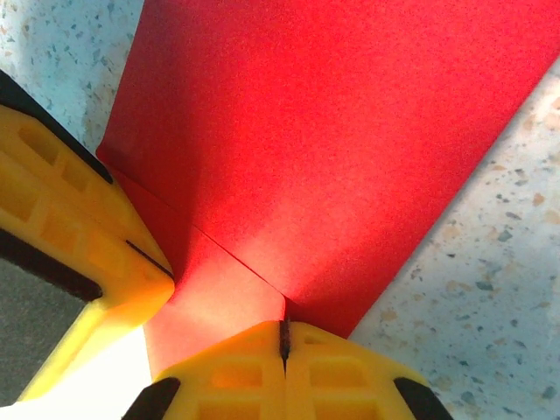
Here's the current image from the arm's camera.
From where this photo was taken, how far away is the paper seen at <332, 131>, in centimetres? about 8.0cm
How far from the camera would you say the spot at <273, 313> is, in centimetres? about 9.5cm
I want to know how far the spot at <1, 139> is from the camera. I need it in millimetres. about 69mm
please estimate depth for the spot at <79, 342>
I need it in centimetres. about 7.0cm
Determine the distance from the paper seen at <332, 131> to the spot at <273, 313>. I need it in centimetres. about 5.1cm
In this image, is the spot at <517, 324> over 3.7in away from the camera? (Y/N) N
